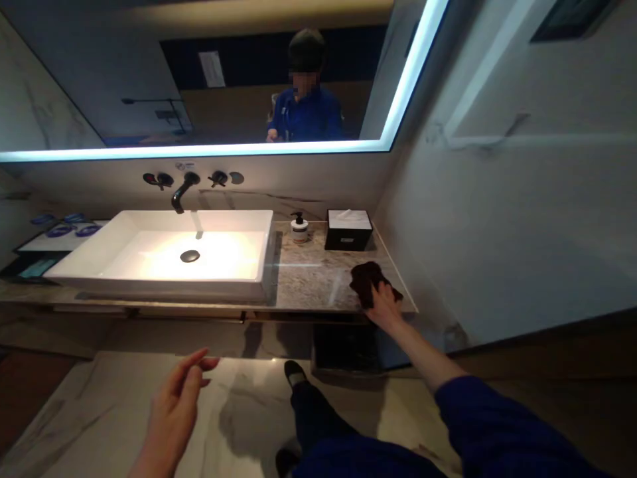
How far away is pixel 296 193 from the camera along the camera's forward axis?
0.86 meters

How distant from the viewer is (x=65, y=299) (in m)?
0.56

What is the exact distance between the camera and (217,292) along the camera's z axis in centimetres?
59.7

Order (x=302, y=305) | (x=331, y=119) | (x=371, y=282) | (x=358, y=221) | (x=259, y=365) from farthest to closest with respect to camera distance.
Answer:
(x=331, y=119) → (x=259, y=365) → (x=358, y=221) → (x=302, y=305) → (x=371, y=282)

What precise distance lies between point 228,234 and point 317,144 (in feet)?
1.78

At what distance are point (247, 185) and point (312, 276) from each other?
0.52 meters

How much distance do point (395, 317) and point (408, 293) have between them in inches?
9.09

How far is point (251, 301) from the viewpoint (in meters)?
0.61

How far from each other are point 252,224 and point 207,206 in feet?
0.89

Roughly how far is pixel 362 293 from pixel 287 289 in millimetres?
252

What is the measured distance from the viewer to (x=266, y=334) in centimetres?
125.3

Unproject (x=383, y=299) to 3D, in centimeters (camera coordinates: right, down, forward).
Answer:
(15.1, 19.3, 53.5)

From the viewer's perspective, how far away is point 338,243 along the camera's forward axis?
0.80m

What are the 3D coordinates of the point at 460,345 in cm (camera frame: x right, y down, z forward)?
(28.8, 29.5, 49.2)

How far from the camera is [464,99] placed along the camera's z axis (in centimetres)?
57.5

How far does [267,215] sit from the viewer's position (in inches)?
30.06

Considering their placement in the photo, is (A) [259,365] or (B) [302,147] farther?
(A) [259,365]

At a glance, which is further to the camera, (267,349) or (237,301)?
(267,349)

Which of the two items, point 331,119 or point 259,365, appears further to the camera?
point 331,119

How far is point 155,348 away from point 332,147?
70.12 inches

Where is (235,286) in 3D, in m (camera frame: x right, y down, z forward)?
(-0.247, 0.191, 0.596)

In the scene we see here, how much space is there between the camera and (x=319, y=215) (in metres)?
0.97

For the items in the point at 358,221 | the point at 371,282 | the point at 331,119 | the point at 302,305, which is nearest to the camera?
the point at 371,282
